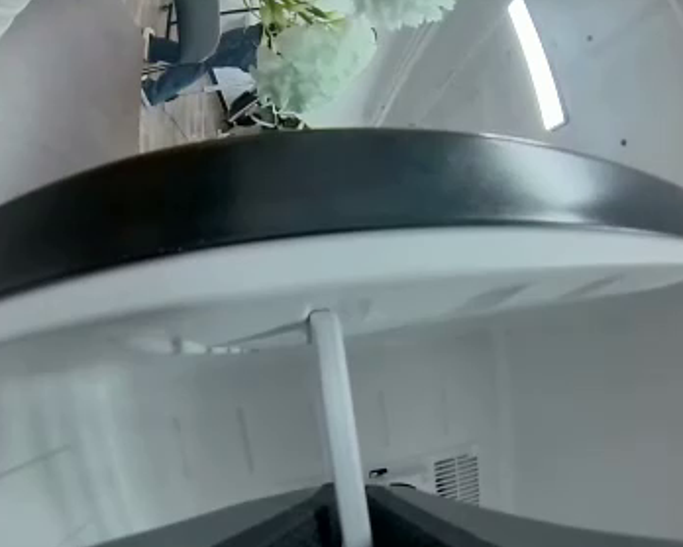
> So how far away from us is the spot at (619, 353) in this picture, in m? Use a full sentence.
In this image, the depth of the spot at (619, 353) is roughly 0.137 meters.
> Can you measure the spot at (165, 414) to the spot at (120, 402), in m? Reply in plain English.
Straight-line distance, the spot at (165, 414) to the spot at (120, 402): 0.046 meters.
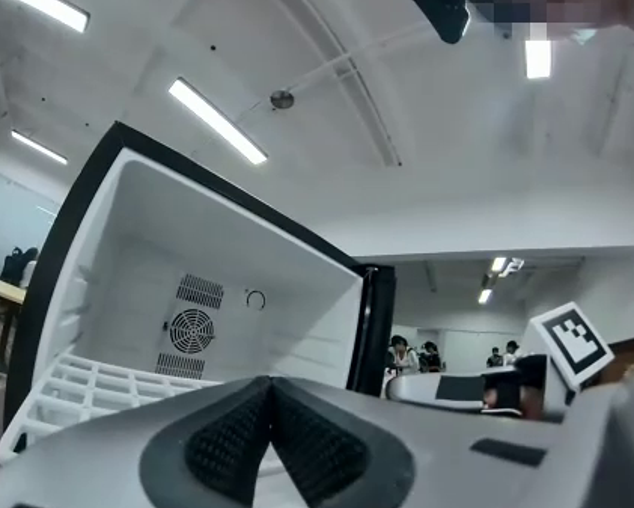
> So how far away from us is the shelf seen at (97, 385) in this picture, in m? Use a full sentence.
In this image, the depth of the shelf seen at (97, 385) is roughly 0.111 meters.
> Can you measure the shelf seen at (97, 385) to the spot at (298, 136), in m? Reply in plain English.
Straight-line distance, the shelf seen at (97, 385) to the spot at (298, 136): 3.244 meters.
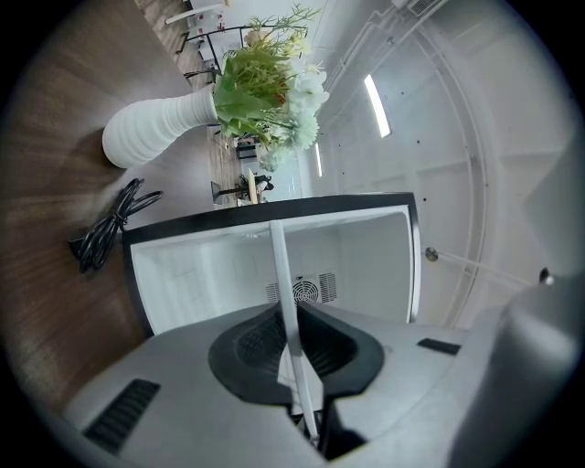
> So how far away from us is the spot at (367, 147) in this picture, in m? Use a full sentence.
In this image, the depth of the spot at (367, 147) is roughly 3.045 meters.
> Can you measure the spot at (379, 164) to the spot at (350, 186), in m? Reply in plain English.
Straight-line distance, the spot at (379, 164) to the spot at (350, 186): 1.379 meters.
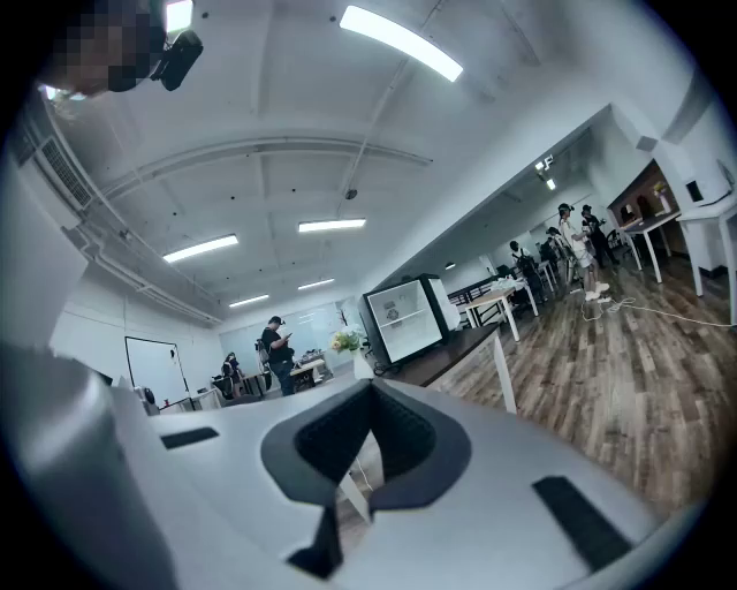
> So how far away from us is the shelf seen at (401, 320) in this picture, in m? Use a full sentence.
In this image, the depth of the shelf seen at (401, 320) is roughly 1.288 meters.
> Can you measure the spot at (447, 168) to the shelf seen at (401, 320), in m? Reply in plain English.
Straight-line distance, the spot at (447, 168) to the shelf seen at (401, 320): 2.970 meters.
